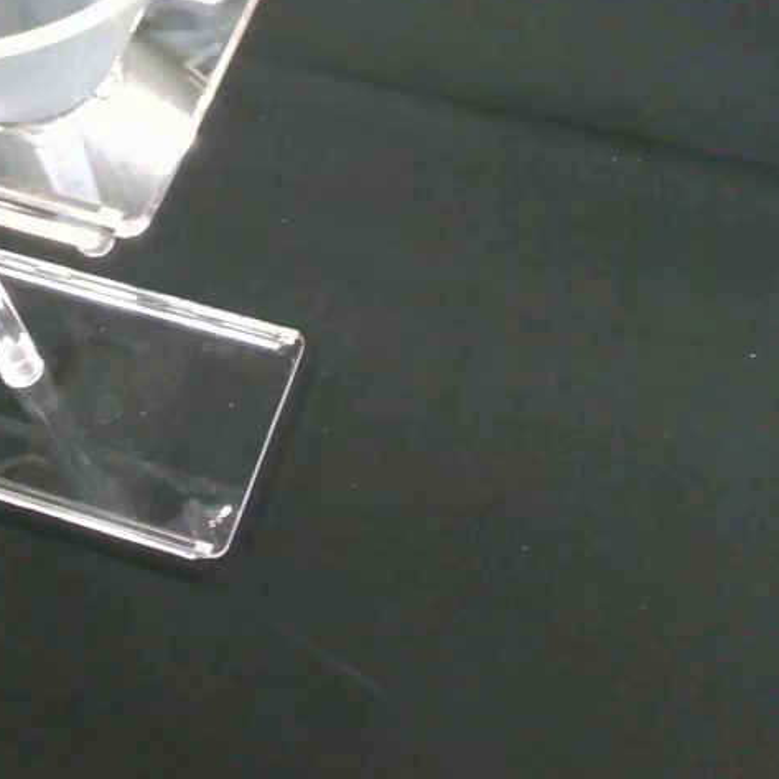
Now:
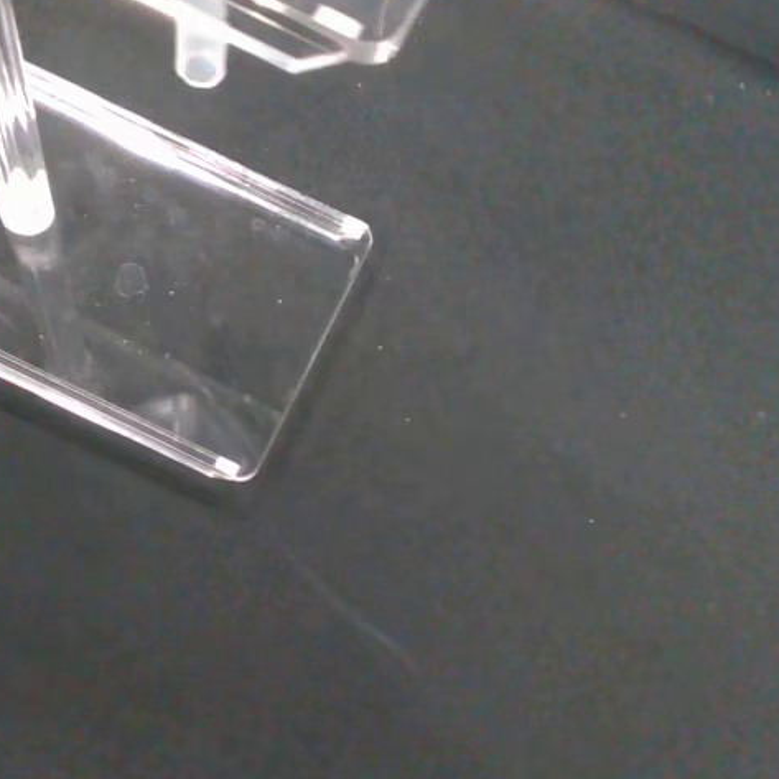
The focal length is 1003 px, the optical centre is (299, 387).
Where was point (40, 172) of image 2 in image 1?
[23, 336]
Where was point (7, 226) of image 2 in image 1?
[7, 383]
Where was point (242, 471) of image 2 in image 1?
[216, 549]
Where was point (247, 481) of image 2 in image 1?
[221, 557]
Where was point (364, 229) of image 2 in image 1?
[297, 335]
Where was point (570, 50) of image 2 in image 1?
[459, 157]
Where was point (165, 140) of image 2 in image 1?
[124, 292]
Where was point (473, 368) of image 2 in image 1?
[405, 433]
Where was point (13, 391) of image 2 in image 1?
[25, 513]
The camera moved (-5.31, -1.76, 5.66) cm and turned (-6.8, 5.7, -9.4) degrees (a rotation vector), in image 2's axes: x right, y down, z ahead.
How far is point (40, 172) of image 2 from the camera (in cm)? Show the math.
Same point in image 1: (23, 336)
Lens distortion: small
With the camera's turn undone = (23, 336) rotated by (6.8, -5.7, 9.4) degrees = (-70, 157)
Shift in x = -70 - 40 = -110 px
Pixels from centre = -70 - 299 = -369 px
Depth = (focal length * move right - pixels from centre * move ahead) / shift = (1003 * (-5.31) - (-369) * 5.66) / (-110) = (-5325.93 - (-2088.54)) / (-110) = -3237.39 / (-110) = 29.4 cm
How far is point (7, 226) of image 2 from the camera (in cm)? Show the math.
Same point in image 1: (7, 383)
Lens distortion: small
With the camera's turn undone = (7, 383) rotated by (6.8, -5.7, 9.4) degrees = (-93, 203)
Shift in x = -93 - 7 = -100 px
Pixels from centre = -93 - 299 = -392 px
Depth = (focal length * move right - pixels from centre * move ahead) / shift = (1003 * (-5.31) - (-392) * 5.66) / (-100) = (-5325.93 - (-2218.72)) / (-100) = -3107.21 / (-100) = 31.1 cm
